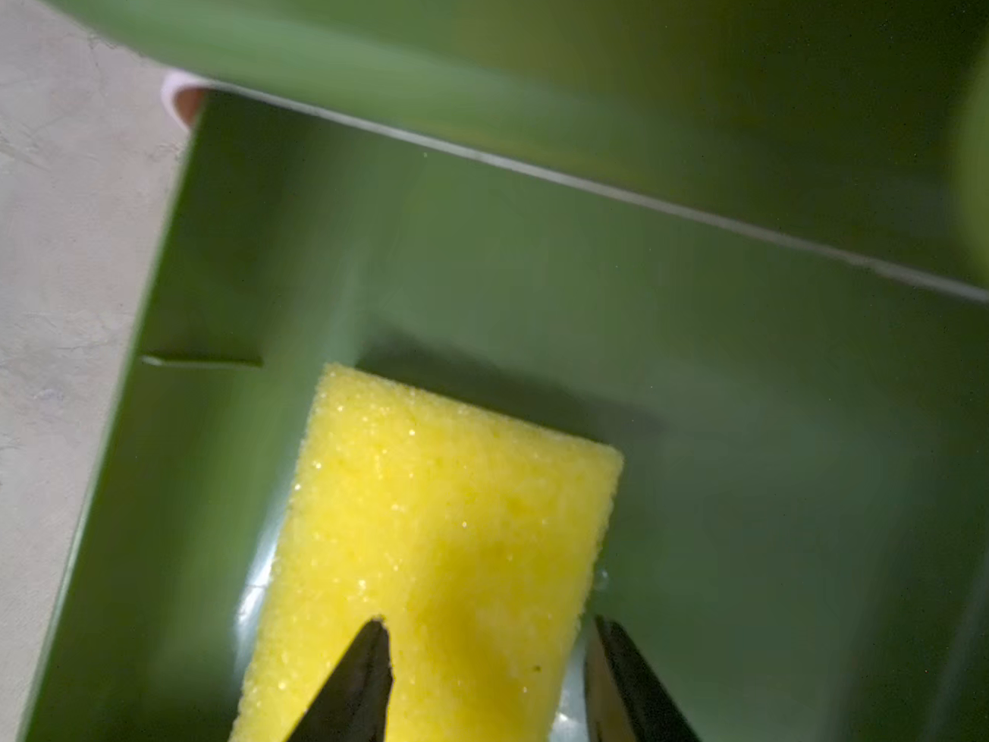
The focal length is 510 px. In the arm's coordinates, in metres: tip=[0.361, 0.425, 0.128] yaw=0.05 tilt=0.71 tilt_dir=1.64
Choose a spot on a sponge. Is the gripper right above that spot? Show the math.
Sponge: at (441, 552)
Going straight down, the gripper lands at: (495, 639)
Offset right in the image ≈ -0.012 m
Offset up in the image ≈ 0.018 m
Image right, in the arm's axes = (cos(yaw), sin(yaw)) = (cos(0.05), sin(0.05)) = (0.999, 0.050)
Image up, in the arm's axes = (-sin(yaw), cos(yaw)) = (-0.050, 0.999)
Move = offset right * image right + offset up * image up = -0.012 * (0.999, 0.050) + 0.018 * (-0.050, 0.999) = (-0.013, 0.017) m
Target = tip + move = (0.361, 0.425) + (-0.013, 0.017) = (0.348, 0.442) m
Distance to move = sqrt((-0.013)^2 + 0.017^2) = 0.021 m
Lined up (within 0.02 m)? 0.021 >= 0.02, so no
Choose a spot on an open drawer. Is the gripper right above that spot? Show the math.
Open drawer: at (150, 538)
Going straight down, the gripper lands at: (495, 639)
Offset right in the image ≈ -0.076 m
Offset up in the image ≈ 0.020 m
Image right, in the arm's axes = (cos(yaw), sin(yaw)) = (cos(0.05), sin(0.05)) = (0.999, 0.050)
Image up, in the arm's axes = (-sin(yaw), cos(yaw)) = (-0.050, 0.999)
Move = offset right * image right + offset up * image up = -0.076 * (0.999, 0.050) + 0.020 * (-0.050, 0.999) = (-0.077, 0.016) m
Target = tip + move = (0.361, 0.425) + (-0.077, 0.016) = (0.284, 0.441) m
Distance to move = sqrt((-0.077)^2 + 0.016^2) = 0.079 m
Lined up (within 0.02 m)? 0.079 >= 0.02, so no
